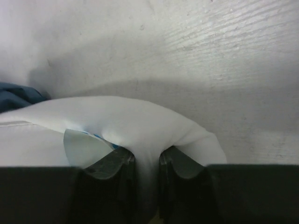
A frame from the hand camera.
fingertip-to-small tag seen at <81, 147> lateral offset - left 6 centimetres
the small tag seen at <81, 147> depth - 17 centimetres
